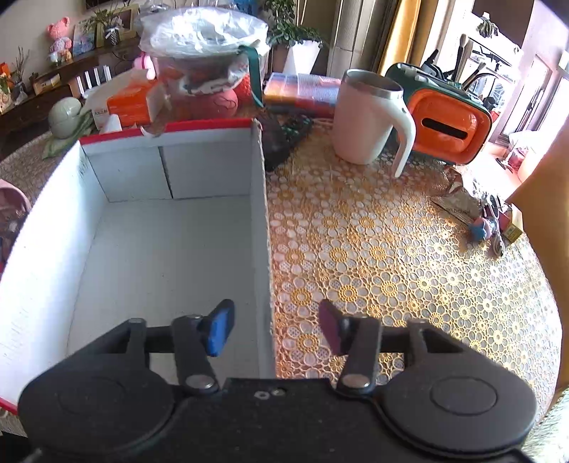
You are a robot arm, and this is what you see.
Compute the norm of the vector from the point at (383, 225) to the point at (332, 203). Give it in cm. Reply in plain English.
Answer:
The direct distance between the point at (383, 225) and the point at (332, 203) works out to 6 centimetres.
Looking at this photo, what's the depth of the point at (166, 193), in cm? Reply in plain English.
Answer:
The estimated depth of the point at (166, 193) from the camera is 25 centimetres.
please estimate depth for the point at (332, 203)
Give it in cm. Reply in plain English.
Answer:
The point at (332, 203) lies at roughly 29 centimetres from the camera.
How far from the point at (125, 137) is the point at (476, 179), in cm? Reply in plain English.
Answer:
The Euclidean distance from the point at (476, 179) to the point at (125, 137) measures 41 centimetres.
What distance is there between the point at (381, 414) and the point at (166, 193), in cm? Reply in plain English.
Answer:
The distance from the point at (381, 414) to the point at (166, 193) is 27 centimetres.
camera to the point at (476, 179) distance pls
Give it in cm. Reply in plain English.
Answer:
The picture puts the point at (476, 179) at a depth of 28 centimetres.
